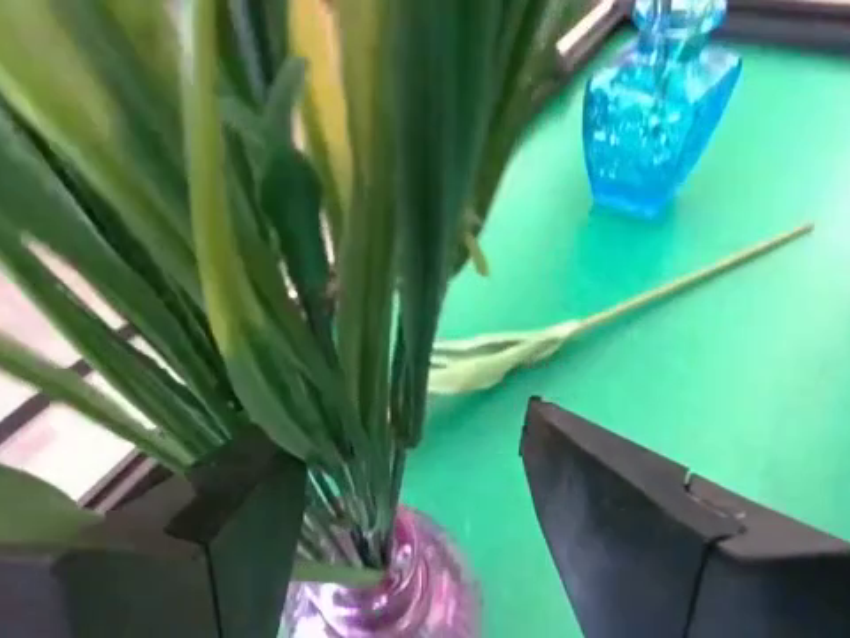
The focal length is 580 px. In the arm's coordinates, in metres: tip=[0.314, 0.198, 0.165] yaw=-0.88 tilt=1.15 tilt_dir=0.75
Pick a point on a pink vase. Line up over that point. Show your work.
Pink vase: at (425, 603)
Spot straight below the gripper: (419, 424)
Offset right in the picture ≈ -0.005 m
Offset up in the picture ≈ -0.006 m
Picture right, in the arm's axes = (cos(yaw), sin(yaw)) = (cos(-0.88), sin(-0.88)) = (0.637, -0.771)
Picture up, in the arm's axes = (-sin(yaw), cos(yaw)) = (0.771, 0.637)
Move = offset right × picture right + offset up × picture up = -0.005 × (0.637, -0.771) + (-0.006) × (0.771, 0.637) = (-0.008, 0.000) m
Goal = tip + move = (0.314, 0.198) + (-0.008, 0.000) = (0.306, 0.198) m
Distance to move = √((-0.008)² + 0.000²) = 0.008 m
Lined up before moving (within 0.02 m)? 0.008 < 0.02, so yes
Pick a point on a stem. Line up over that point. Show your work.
Stem: at (760, 248)
Spot straight below the gripper: (419, 424)
Offset right in the picture ≈ 0.210 m
Offset up in the picture ≈ 0.215 m
Picture right, in the arm's axes = (cos(yaw), sin(yaw)) = (cos(-0.88), sin(-0.88)) = (0.637, -0.771)
Picture up, in the arm's axes = (-sin(yaw), cos(yaw)) = (0.771, 0.637)
Move = offset right × picture right + offset up × picture up = 0.210 × (0.637, -0.771) + 0.215 × (0.771, 0.637) = (0.300, -0.025) m
Goal = tip + move = (0.314, 0.198) + (0.300, -0.025) = (0.614, 0.173) m
Distance to move = √(0.300² + (-0.025)²) = 0.301 m
Lined up before moving (within 0.02 m)? 0.301 ≥ 0.02, so no
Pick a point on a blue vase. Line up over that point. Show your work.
Blue vase: at (657, 96)
Spot straight below the gripper: (419, 424)
Offset right in the picture ≈ 0.146 m
Offset up in the picture ≈ 0.255 m
Picture right, in the arm's axes = (cos(yaw), sin(yaw)) = (cos(-0.88), sin(-0.88)) = (0.637, -0.771)
Picture up, in the arm's axes = (-sin(yaw), cos(yaw)) = (0.771, 0.637)
Move = offset right × picture right + offset up × picture up = 0.146 × (0.637, -0.771) + 0.255 × (0.771, 0.637) = (0.290, 0.050) m
Goal = tip + move = (0.314, 0.198) + (0.290, 0.050) = (0.604, 0.248) m
Distance to move = √(0.290² + 0.050²) = 0.294 m
Lined up before moving (within 0.02 m)? 0.294 ≥ 0.02, so no
